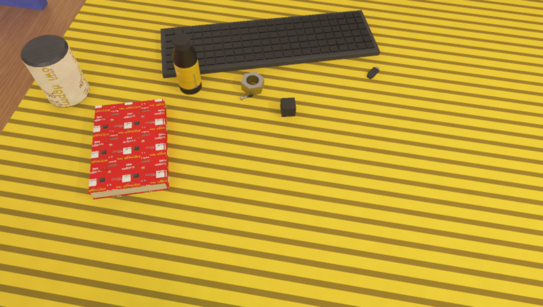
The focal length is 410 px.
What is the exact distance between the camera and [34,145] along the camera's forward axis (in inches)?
27.24

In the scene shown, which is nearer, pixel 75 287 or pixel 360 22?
pixel 75 287

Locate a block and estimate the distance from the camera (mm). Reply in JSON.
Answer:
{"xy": [287, 107], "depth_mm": 721}

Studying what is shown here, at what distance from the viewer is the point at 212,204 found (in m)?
0.643

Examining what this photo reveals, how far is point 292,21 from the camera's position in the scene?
858 mm

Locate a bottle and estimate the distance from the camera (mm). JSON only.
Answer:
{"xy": [186, 64], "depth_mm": 696}

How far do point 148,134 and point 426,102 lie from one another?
510mm

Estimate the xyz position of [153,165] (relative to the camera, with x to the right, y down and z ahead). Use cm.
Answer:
(-18.9, 1.9, 65.2)

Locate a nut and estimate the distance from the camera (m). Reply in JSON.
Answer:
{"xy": [250, 79], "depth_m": 0.775}

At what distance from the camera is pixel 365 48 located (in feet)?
2.690

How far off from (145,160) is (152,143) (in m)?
0.034

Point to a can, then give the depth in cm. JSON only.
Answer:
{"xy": [56, 70], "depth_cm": 66.3}

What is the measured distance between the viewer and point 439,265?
0.601 m

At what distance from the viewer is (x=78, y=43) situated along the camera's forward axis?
2.713 feet

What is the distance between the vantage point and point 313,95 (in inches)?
30.32

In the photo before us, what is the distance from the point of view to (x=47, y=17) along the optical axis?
6.638 ft

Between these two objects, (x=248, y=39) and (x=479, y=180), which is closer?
(x=479, y=180)

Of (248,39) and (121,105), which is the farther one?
(248,39)

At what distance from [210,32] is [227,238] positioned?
43.6 cm

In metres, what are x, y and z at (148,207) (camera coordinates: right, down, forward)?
(-0.193, 0.085, 0.637)

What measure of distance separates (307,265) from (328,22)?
52.0 centimetres
